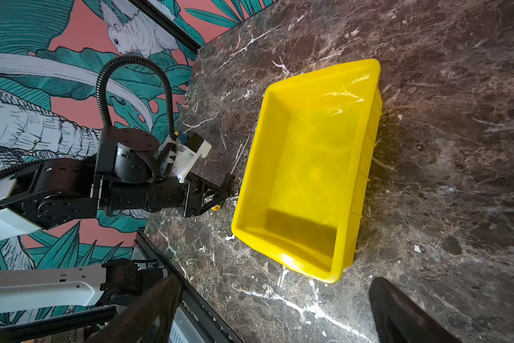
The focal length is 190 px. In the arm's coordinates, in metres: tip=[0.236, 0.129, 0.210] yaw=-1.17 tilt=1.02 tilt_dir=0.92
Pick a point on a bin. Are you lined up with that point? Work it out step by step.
Bin: at (311, 166)
Going straight down, the gripper lands at: (367, 267)
Error right in the picture ≈ -0.060 m
Error up in the picture ≈ 0.141 m
Picture right, in the arm's axes = (cos(yaw), sin(yaw)) = (cos(-1.17), sin(-1.17)) = (0.390, -0.921)
Picture up, in the arm's axes = (-sin(yaw), cos(yaw)) = (0.921, 0.390)
Move = error right × picture right + error up × picture up = -0.060 × (0.390, -0.921) + 0.141 × (0.921, 0.390) = (0.106, 0.110) m
New position = tip + move = (0.236, 0.129) + (0.106, 0.110) = (0.342, 0.239) m
Distance to move = √(0.106² + 0.110²) = 0.153 m
Lined up (within 0.02 m)? 0.153 ≥ 0.02, so no
